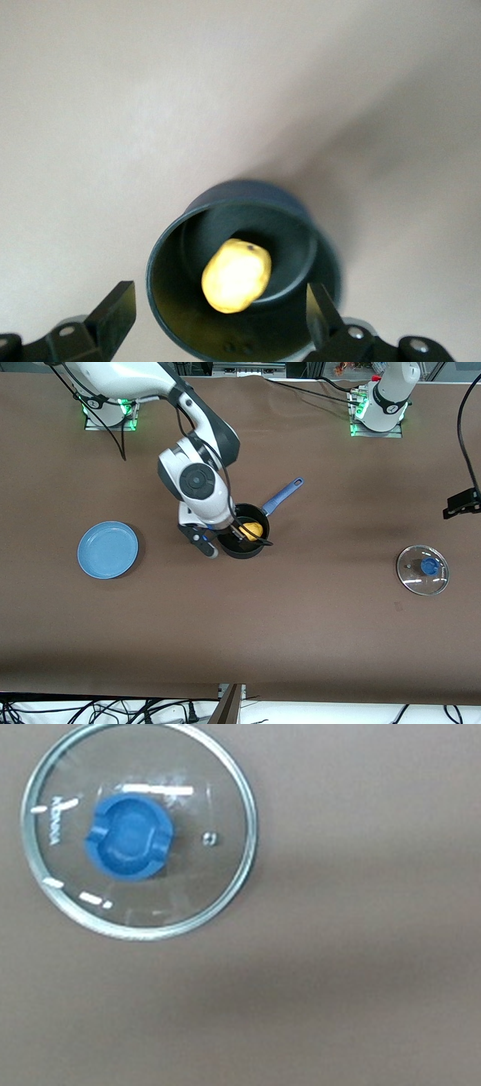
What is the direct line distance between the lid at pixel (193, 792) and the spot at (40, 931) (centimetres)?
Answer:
Around 16.1 centimetres.
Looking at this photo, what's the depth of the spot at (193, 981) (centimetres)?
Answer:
Estimated at 58.4 centimetres.
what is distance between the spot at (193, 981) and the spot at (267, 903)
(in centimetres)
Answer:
8.7 centimetres
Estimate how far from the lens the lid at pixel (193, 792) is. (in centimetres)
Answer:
Approximately 54.0 centimetres.
